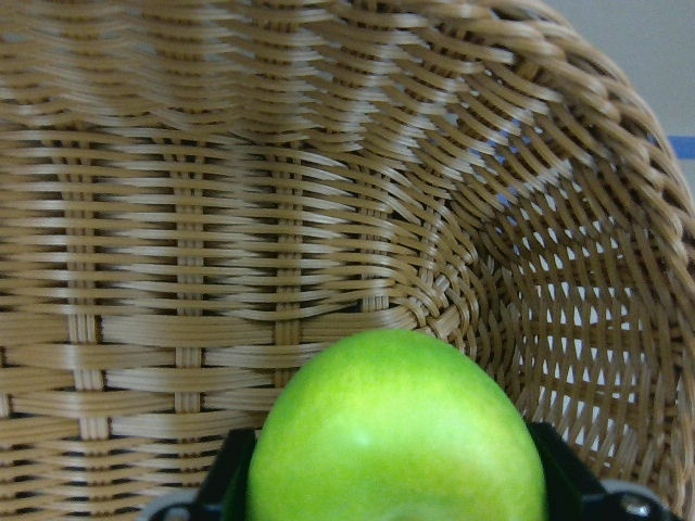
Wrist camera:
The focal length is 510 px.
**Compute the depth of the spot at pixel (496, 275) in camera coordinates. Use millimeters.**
approximately 204mm

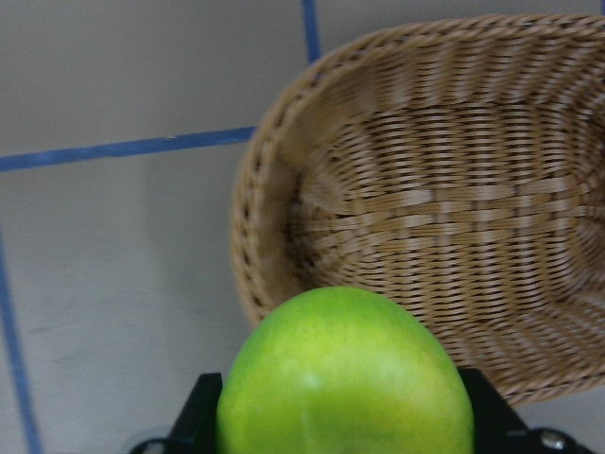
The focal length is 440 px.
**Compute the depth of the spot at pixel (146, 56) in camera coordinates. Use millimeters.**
approximately 300mm

